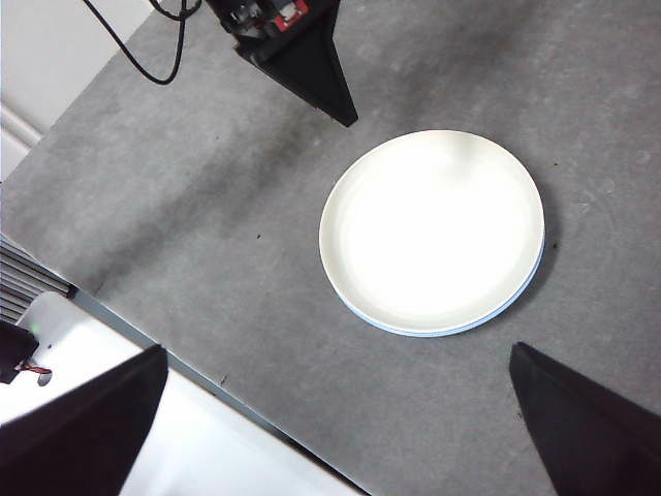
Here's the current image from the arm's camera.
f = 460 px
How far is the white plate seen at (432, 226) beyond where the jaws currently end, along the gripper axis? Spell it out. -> thirteen inches
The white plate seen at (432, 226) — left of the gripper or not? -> no
